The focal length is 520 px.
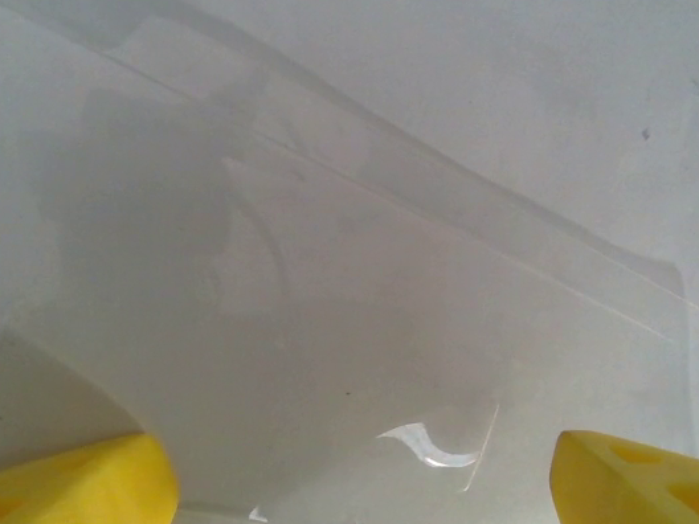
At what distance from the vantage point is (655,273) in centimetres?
12.2

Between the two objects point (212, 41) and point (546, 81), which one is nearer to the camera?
point (212, 41)

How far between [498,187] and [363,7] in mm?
42

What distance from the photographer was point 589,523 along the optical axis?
8.1 cm

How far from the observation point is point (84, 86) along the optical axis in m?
0.075

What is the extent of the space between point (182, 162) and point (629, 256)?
98 mm

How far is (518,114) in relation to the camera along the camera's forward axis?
103 mm

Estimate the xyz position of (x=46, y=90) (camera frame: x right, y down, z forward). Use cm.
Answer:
(-4.4, -2.5, 7.4)

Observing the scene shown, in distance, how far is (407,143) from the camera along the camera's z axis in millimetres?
95

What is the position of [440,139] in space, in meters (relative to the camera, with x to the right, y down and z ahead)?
(0.017, -0.023, 0.097)

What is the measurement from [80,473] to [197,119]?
56 millimetres

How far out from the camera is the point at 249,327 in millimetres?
89

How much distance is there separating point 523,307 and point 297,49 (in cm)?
6.8

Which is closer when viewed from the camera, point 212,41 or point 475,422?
point 212,41

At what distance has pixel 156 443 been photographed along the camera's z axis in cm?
8.7

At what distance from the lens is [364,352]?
0.320ft

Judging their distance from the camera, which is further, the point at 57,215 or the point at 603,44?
the point at 603,44

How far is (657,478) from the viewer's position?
7.2 cm

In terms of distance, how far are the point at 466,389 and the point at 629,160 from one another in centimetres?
6.2

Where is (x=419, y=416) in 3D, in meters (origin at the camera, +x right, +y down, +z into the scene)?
(0.014, 0.031, 0.104)

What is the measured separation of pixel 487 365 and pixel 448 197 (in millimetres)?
36
